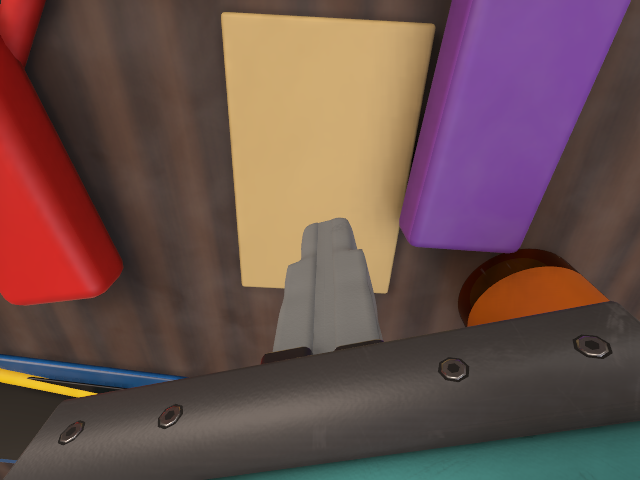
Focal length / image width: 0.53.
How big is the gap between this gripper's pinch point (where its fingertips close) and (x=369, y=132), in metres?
0.135

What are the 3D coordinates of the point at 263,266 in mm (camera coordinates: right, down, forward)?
(-52, 24, 317)

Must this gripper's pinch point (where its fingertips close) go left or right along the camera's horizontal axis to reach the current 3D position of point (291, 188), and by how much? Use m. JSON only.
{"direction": "left", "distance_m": 0.028}

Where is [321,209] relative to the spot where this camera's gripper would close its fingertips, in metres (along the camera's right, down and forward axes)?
(-0.003, -0.025, 0.135)

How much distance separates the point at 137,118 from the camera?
260 millimetres

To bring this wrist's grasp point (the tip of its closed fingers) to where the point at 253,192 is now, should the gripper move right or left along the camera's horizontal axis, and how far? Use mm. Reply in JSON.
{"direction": "left", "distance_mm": 59}

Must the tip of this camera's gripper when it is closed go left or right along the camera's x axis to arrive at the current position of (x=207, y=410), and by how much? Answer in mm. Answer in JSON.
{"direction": "left", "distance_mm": 25}

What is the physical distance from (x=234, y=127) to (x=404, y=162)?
0.131m

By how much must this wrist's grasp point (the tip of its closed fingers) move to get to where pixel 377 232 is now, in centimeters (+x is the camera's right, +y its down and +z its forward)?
(4.5, -0.6, 14.5)

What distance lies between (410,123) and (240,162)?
131mm

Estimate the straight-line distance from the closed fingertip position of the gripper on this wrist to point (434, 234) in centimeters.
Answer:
12.8

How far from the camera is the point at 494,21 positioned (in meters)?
0.188

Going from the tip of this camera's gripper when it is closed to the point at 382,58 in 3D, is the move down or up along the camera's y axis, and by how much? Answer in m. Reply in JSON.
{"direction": "up", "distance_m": 0.122}

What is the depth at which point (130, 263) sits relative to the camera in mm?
325

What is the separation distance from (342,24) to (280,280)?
210 mm

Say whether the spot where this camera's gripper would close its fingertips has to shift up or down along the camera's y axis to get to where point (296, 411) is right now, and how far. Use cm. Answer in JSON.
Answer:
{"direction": "down", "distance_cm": 2.8}

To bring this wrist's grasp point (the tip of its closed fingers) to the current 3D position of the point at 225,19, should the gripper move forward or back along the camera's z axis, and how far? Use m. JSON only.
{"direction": "forward", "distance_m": 0.070}

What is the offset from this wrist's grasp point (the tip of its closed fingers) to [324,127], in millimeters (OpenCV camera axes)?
(-1, -83, 102)

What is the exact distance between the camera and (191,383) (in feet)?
0.225

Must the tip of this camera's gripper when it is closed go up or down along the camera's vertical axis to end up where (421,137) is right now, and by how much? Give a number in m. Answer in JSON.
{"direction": "up", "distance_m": 0.073}
